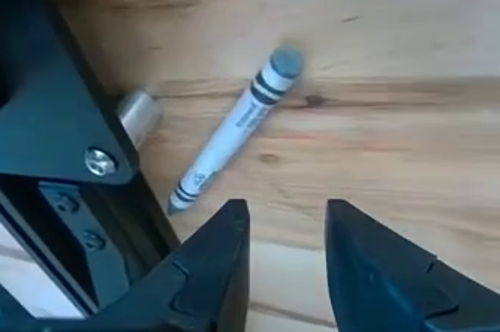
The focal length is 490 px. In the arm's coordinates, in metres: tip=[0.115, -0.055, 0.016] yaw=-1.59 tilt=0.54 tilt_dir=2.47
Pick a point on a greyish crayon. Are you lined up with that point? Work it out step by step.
Greyish crayon: pixel (232, 127)
Spot straight below the gripper: (327, 128)
Gap right in the image ≈ -0.026 m
Gap up in the image ≈ -0.002 m
Image right, in the arm's axes = (cos(yaw), sin(yaw)) = (cos(-1.59), sin(-1.59)) = (-0.019, -1.000)
Image up, in the arm's axes = (-sin(yaw), cos(yaw)) = (1.000, -0.019)
Move = gap right * image right + gap up * image up = -0.026 * (-0.019, -1.000) + (-0.002) * (1.000, -0.019) = (-0.002, 0.026) m
Target = tip + move = (0.115, -0.055) + (-0.002, 0.026) = (0.113, -0.029) m
Distance to move = sqrt((-0.002)^2 + 0.026^2) = 0.026 m
Lined up (within 0.02 m)? 0.026 >= 0.02, so no
